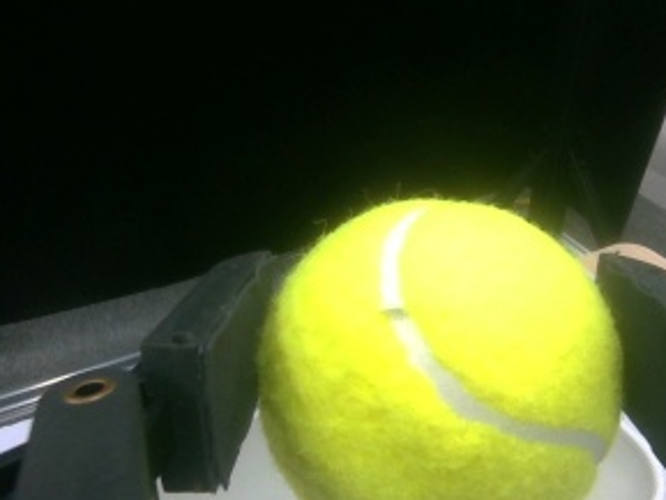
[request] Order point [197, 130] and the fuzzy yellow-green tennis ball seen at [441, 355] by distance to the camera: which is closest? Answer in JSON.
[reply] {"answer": "fuzzy yellow-green tennis ball seen at [441, 355]"}
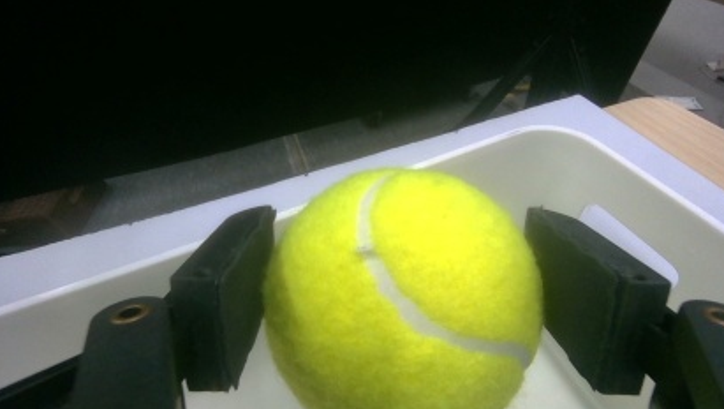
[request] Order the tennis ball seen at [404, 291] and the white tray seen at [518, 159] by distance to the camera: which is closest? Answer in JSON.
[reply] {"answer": "tennis ball"}
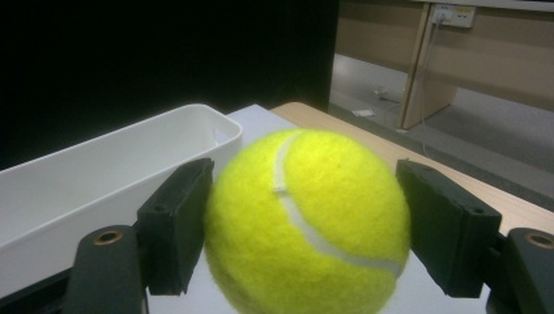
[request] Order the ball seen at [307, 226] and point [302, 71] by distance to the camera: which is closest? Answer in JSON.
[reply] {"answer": "ball seen at [307, 226]"}
